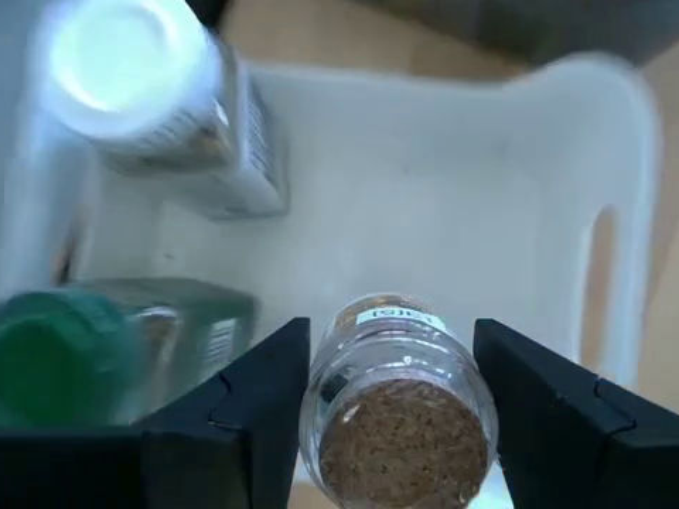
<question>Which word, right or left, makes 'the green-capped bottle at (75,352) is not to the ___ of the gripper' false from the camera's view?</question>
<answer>left</answer>
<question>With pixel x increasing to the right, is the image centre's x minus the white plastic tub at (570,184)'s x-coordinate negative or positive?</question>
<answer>negative</answer>
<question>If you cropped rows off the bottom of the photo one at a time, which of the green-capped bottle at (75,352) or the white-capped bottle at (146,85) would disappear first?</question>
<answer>the green-capped bottle</answer>
